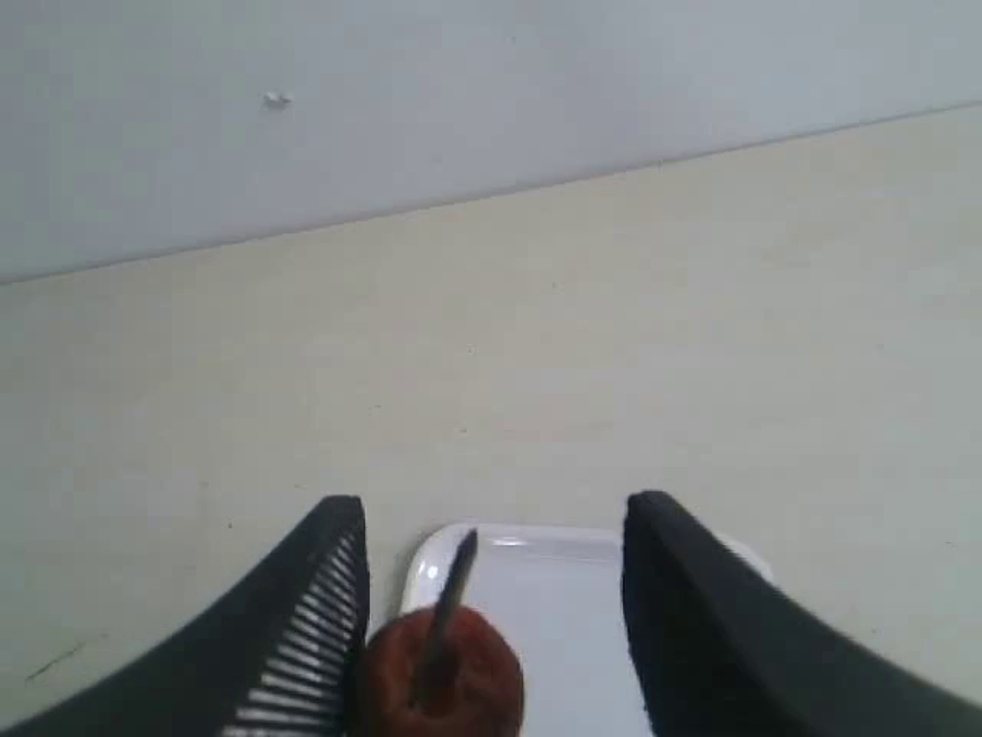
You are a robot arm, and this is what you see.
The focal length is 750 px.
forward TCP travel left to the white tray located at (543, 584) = 0.231 m
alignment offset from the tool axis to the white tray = 0.031 m to the right, 0.189 m down
